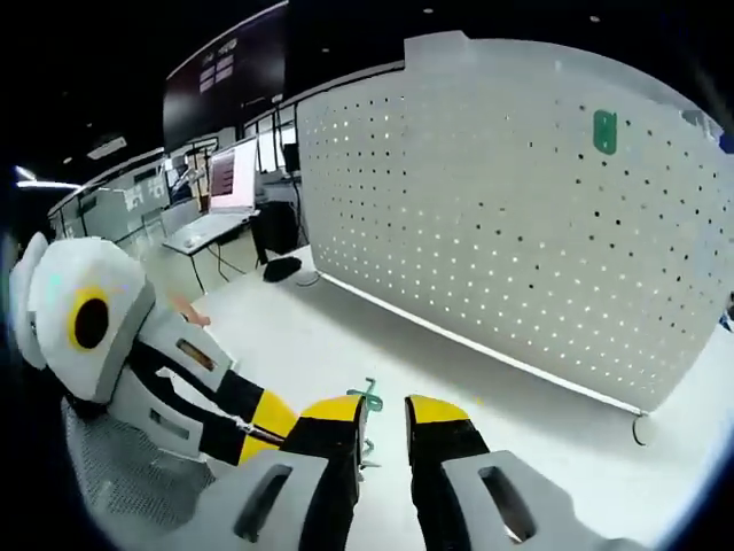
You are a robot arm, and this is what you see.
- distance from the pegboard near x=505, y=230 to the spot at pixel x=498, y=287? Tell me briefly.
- About 7.2 cm apart.
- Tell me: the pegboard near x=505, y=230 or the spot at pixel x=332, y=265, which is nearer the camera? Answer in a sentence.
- The pegboard near x=505, y=230 sits closer.
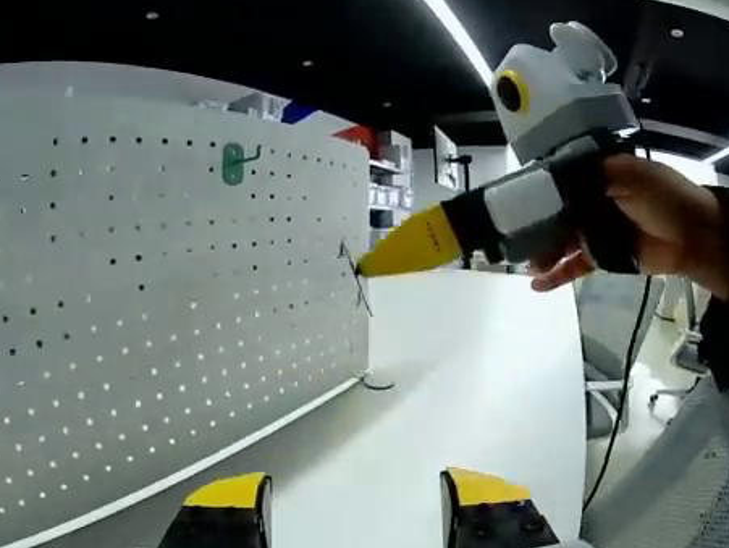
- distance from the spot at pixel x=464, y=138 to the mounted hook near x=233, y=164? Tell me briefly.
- About 575.3 cm apart.
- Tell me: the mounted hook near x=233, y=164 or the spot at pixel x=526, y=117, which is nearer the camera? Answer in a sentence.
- The spot at pixel x=526, y=117 sits closer.
